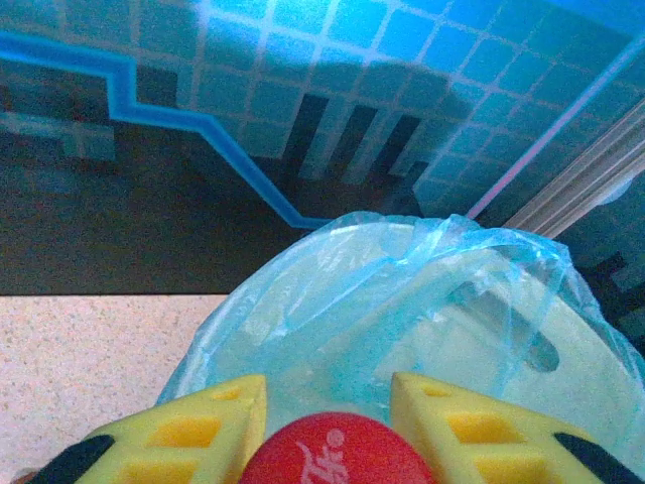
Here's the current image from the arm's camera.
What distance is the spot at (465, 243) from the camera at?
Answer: roughly 220 mm
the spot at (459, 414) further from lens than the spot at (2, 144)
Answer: no
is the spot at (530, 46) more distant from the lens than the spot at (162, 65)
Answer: yes
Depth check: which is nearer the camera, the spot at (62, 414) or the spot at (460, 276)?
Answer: the spot at (460, 276)
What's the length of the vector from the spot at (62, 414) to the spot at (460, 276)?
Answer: roughly 379 mm
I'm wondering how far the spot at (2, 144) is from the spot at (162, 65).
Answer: roughly 132 mm
